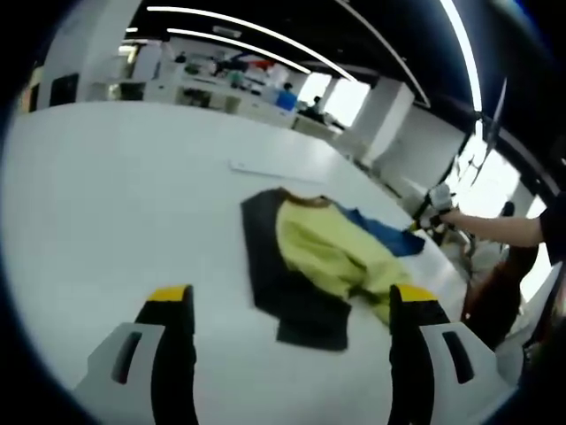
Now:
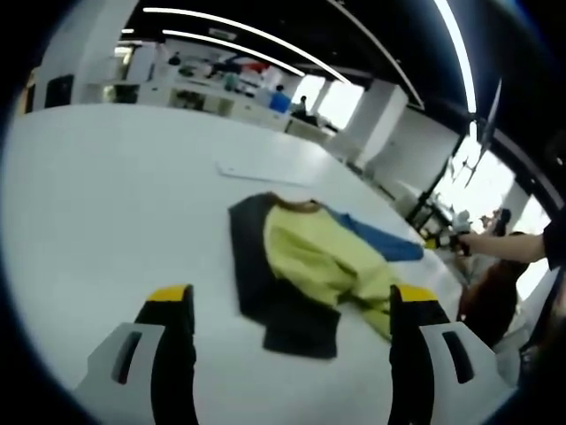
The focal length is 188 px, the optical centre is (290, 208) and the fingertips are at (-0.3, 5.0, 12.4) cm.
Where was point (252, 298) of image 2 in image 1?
[265, 291]
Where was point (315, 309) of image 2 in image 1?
[327, 301]
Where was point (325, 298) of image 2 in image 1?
[337, 291]
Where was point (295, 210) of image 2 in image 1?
[306, 205]
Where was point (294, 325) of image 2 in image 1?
[307, 317]
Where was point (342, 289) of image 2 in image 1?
[353, 282]
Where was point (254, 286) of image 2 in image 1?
[267, 279]
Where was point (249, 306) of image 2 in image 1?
[263, 299]
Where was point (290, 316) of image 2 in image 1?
[303, 308]
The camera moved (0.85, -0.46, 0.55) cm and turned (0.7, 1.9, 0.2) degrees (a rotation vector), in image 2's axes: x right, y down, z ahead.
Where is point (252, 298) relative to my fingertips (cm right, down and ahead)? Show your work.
In image 1: (265, 291)
Lens distortion: small
With the camera's turn undone = (265, 291) rotated by (-0.7, -1.9, -0.2) degrees = (259, 294)
Disparity in x = 259 - 252 = 7 px, too small to triangulate
Depth by eye ≈ 18.2 cm
Right of the camera ≈ -4.0 cm
Down from the camera ≈ 9.7 cm
Offset = (right, down, depth) - fingertips = (-4.0, 9.7, 18.2) - (-0.3, 5.0, 12.4) = (-3.7, 4.7, 5.8) cm
Is that point where the fingertips would close? no
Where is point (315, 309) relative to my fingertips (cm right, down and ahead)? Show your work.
In image 1: (327, 301)
Lens distortion: too large to triangulate
Depth by eye ≈ 20.2 cm
Right of the camera ≈ 3.0 cm
Down from the camera ≈ 12.2 cm
Offset = (right, down, depth) - fingertips = (3.0, 12.2, 20.2) - (-0.3, 5.0, 12.4) = (3.3, 7.2, 7.8) cm
Is that point where the fingertips would close? no
